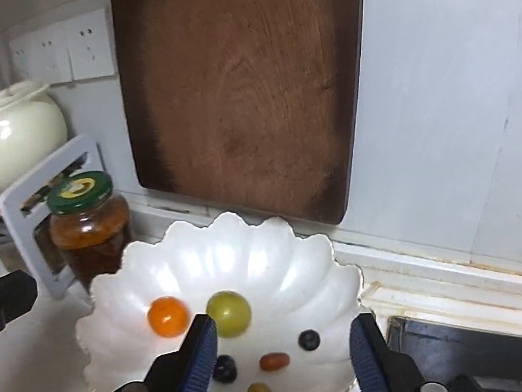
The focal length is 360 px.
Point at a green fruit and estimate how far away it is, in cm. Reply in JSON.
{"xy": [227, 313], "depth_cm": 34.0}
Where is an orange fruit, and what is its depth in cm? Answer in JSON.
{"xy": [167, 316], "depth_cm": 35.0}
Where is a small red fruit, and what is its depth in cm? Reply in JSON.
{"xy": [275, 361], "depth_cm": 32.6}
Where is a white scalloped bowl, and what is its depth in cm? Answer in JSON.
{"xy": [319, 268], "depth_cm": 39.8}
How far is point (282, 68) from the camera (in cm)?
30.2
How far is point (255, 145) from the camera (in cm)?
35.6
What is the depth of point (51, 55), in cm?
39.8
